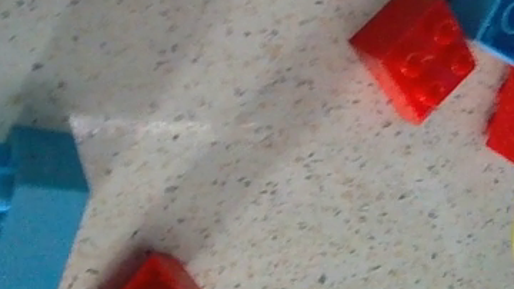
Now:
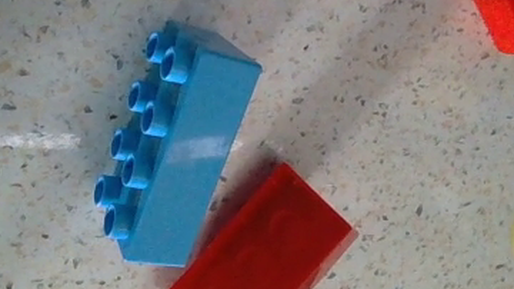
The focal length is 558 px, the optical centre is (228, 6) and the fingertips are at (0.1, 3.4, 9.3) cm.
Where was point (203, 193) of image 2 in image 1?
out of view
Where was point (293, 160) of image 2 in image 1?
[171, 247]
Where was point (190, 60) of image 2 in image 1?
[9, 190]
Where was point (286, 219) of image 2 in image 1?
out of view
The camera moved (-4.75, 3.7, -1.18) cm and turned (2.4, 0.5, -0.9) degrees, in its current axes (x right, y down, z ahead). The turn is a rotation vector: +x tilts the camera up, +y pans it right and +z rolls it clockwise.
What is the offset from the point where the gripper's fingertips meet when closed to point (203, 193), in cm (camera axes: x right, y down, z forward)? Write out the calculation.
In image 1: out of view, so can't triangulate
Depth ≈ 15.6 cm
Right of the camera = (x - centre x) × depth / focal length = (203 - 228) × 15.6 / 558 = -0.7 cm
Down from the camera = (y - centre y) × depth / focal length = (193 - 6) × 15.6 / 558 = 5.2 cm
From the fingertips = (right, down, depth) - fingertips = (-0.7, 5.2, 15.6) - (0.1, 3.4, 9.3) = (-0.8, 1.8, 6.3) cm
Would the fingertips close on that exact spot? no
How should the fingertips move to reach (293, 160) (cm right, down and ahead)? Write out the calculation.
In image 1: (171, 247)
Lens distortion: small
Corrected for the turn = (171, 247) rotated by (-2.4, -0.5, 0.9) degrees = (161, 275)
Shift in x = 161 - 293 = -132 px
Pixels from centre = 161 - 228 = -67 px
Depth = (focal length × move right - pixels from centre × move ahead) / shift = (558 × (-4.75) - (-67) × (-1.18)) / (-132) = (-2650.5 - 79.06) / (-132) = -2729.56 / (-132) = 20.7 cm
Right of the camera = (x - centre x) × depth / focal length = (293 - 228) × 20.7 / 558 = 2.4 cm
Down from the camera = (y - centre y) × depth / focal length = (160 - 6) × 20.7 / 558 = 5.7 cm
From the fingertips = (right, down, depth) - fingertips = (2.4, 5.7, 20.7) - (0.1, 3.4, 9.3) = (2.3, 2.3, 11.4) cm
Would the fingertips close on that exact spot? no
